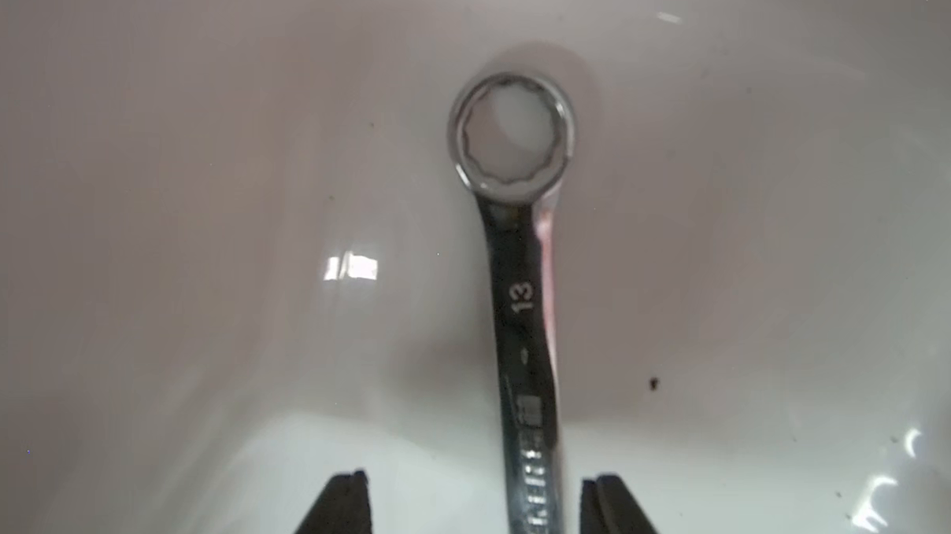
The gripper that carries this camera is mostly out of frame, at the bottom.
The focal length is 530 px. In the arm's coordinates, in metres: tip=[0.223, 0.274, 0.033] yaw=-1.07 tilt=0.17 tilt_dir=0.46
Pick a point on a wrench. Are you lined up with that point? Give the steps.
Wrench: pixel (523, 306)
Where the gripper would land: (494, 412)
Error right in the image ~ 0.007 m
Error up in the image ~ 0.025 m
Image right, in the arm's axes = (cos(yaw), sin(yaw)) = (cos(-1.07), sin(-1.07)) = (0.480, -0.877)
Image up, in the arm's axes = (-sin(yaw), cos(yaw)) = (0.877, 0.480)
Move = error right * image right + error up * image up = 0.007 * (0.480, -0.877) + 0.025 * (0.877, 0.480) = (0.025, 0.006) m
Goal = tip + move = (0.223, 0.274) + (0.025, 0.006) = (0.248, 0.280) m
Length of the move = sqrt(0.025**2 + 0.006**2) = 0.026 m
Lined up (within 0.02 m)? 0.026 >= 0.02, so no
